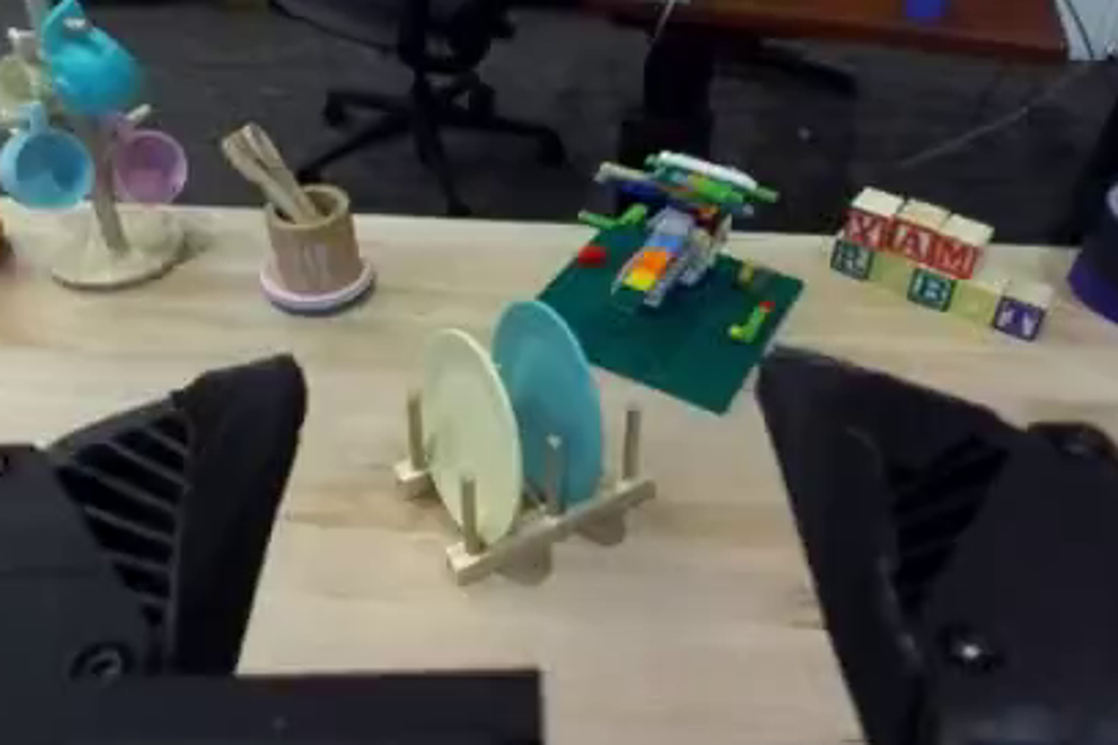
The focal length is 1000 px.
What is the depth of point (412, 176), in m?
2.462
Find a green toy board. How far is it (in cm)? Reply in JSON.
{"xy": [667, 349], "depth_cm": 67.8}
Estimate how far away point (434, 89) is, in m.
2.546
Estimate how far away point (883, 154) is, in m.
2.594
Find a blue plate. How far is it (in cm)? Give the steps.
Pixel: (541, 357)
Edges: (527, 302), (578, 501)
Size in the image = √((578 - 527)² + (501 - 302)²) = 205 px
True size ≈ 10.9 cm
Distance = focal length · true size / size in the image = 1000 · 10.9 / 205 = 53.2 cm
